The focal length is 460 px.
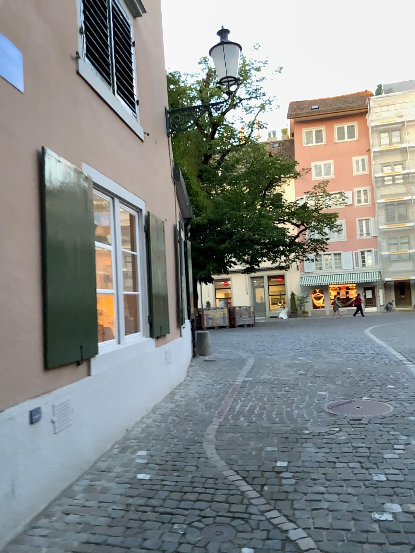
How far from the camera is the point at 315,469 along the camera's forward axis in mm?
3305

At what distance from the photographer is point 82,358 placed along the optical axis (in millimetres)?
3492

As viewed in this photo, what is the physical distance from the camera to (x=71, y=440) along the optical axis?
127 inches

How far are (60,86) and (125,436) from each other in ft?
9.79

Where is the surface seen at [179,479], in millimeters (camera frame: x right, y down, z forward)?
(-189, 1458, 3213)

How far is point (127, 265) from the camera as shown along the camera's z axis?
4867 mm

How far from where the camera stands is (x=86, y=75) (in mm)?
4051

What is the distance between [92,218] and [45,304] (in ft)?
3.81

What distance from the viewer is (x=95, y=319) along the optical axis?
12.8ft

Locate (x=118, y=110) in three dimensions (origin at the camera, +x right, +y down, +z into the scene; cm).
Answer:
(-92, -167, 481)

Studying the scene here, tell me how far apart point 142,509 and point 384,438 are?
6.99 feet

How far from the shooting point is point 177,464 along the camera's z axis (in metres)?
3.49

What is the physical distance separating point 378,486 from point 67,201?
9.44 ft

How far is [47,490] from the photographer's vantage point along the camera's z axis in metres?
2.87

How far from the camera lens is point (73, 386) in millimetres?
3334

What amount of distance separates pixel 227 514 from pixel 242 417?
197 cm

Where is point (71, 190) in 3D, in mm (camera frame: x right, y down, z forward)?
(-1011, -601, 3447)

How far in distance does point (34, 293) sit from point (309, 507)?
210 centimetres
